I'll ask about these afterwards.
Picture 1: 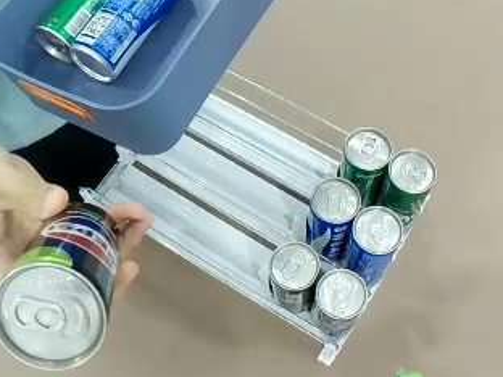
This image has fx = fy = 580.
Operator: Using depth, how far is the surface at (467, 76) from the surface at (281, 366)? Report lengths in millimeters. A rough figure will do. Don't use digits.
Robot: four hundred ninety-three millimetres
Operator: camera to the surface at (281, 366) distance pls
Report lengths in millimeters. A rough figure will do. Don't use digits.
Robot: six hundred fifty-nine millimetres
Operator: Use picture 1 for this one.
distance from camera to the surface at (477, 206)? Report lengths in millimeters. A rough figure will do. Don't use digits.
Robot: seven hundred twenty-six millimetres
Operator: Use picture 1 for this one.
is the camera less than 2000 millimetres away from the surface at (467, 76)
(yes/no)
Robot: yes
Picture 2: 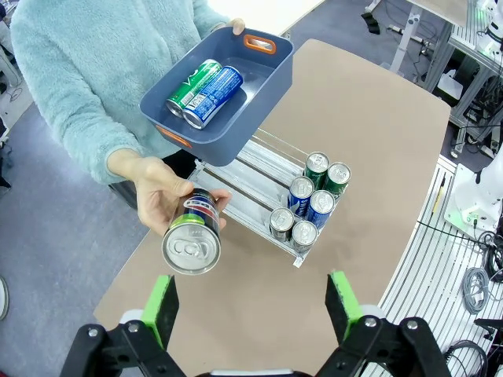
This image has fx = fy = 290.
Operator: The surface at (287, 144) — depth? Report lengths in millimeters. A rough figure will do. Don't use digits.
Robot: seven hundred eighty-six millimetres
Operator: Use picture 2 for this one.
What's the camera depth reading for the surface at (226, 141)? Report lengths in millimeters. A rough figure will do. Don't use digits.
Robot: four hundred forty millimetres
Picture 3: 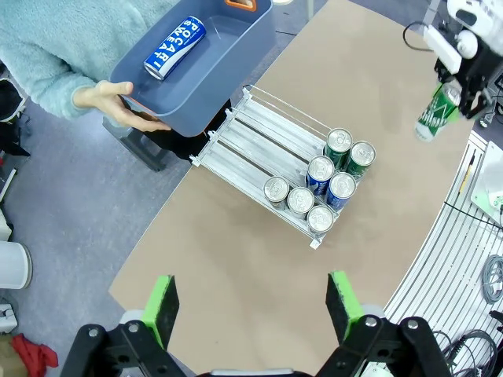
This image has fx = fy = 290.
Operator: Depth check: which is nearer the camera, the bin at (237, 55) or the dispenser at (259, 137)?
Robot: the bin
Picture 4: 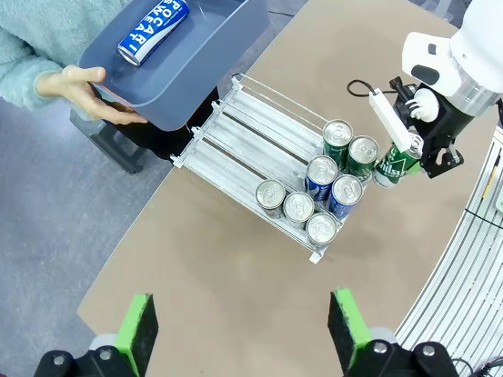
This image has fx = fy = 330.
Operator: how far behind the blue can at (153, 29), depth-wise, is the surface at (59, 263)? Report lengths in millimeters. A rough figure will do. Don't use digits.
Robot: one thousand one hundred sixty-three millimetres
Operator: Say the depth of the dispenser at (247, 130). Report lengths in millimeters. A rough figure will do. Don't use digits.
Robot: seven hundred sixteen millimetres
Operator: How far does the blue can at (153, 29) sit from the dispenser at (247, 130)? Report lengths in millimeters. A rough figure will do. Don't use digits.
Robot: three hundred six millimetres
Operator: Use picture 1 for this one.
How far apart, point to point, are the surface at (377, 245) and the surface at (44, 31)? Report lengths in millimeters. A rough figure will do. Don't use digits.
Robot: three hundred eighty-four millimetres
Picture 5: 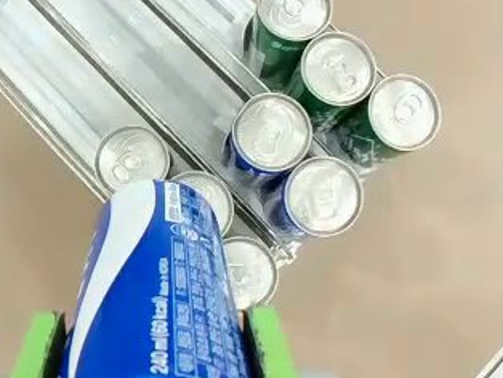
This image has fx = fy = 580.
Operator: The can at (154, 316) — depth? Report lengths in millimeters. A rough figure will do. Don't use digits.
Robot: one hundred twenty-seven millimetres
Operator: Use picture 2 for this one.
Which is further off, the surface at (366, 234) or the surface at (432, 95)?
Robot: the surface at (432, 95)
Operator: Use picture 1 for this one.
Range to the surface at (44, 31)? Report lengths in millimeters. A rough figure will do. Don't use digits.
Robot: five hundred eight millimetres
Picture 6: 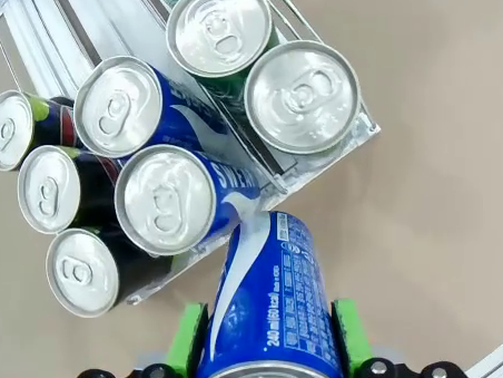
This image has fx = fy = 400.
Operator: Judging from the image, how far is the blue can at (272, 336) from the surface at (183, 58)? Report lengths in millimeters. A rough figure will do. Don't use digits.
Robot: one hundred thirty-six millimetres
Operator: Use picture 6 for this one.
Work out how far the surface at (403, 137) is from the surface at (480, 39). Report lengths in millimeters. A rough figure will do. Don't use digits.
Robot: one hundred fifteen millimetres
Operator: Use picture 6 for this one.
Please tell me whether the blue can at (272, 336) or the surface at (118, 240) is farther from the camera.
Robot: the surface at (118, 240)
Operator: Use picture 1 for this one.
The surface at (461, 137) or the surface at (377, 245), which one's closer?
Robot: the surface at (377, 245)
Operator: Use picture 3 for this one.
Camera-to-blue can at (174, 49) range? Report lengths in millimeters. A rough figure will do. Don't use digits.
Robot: four hundred ninety millimetres
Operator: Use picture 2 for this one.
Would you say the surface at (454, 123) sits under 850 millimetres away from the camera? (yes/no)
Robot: no
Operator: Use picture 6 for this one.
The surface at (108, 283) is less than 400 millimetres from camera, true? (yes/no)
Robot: yes
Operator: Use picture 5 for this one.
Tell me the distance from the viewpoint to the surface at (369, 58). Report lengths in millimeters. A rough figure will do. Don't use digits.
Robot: three hundred eighty millimetres
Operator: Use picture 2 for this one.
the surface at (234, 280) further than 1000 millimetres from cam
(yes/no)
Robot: no
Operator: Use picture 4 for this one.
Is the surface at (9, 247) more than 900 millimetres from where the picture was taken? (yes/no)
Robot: yes
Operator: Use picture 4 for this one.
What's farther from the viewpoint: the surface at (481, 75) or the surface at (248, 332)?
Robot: the surface at (248, 332)
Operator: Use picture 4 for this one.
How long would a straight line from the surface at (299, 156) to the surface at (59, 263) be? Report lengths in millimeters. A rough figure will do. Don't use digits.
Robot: one thousand six hundred forty-six millimetres
